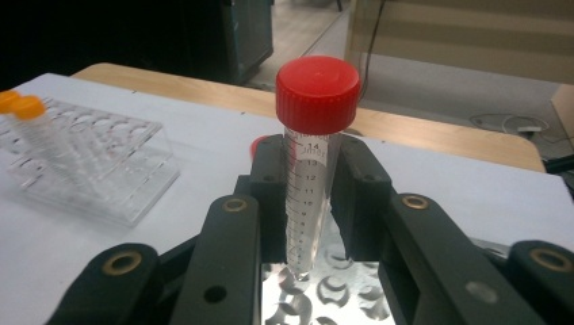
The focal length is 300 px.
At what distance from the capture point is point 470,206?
0.991 feet

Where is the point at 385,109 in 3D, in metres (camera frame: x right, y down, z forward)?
(0.572, -0.310, 1.711)

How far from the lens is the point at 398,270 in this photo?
0.073m

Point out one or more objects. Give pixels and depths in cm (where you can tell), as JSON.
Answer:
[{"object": "metal rack", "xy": [325, 290]}, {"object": "red-capped tube", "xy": [312, 168], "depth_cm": 7.5}]

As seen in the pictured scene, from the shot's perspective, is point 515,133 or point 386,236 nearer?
point 386,236

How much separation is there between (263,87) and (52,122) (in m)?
1.686

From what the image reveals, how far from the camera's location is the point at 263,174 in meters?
0.080

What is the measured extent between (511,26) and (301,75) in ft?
5.062

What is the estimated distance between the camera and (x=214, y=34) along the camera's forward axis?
1421mm

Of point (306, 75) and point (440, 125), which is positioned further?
point (440, 125)

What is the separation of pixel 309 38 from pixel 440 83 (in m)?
1.129

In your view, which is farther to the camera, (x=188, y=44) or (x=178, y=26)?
(x=188, y=44)

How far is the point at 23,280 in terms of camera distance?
0.818ft

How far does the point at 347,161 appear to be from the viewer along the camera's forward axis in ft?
0.275

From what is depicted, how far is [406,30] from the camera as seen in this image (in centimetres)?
131.5

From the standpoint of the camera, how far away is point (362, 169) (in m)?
0.080

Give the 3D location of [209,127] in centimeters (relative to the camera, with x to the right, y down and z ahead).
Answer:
(-10.8, -4.8, 40.8)

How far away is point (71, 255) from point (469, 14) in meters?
1.506
